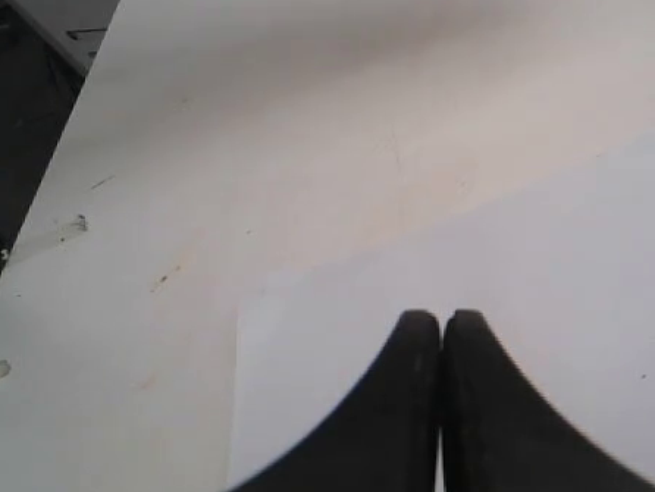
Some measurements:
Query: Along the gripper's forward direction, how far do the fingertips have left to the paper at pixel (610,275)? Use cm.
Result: 16.8 centimeters
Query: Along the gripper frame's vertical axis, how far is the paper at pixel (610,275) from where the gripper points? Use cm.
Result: 6.1 centimeters down
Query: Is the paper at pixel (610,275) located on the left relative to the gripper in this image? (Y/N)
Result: N
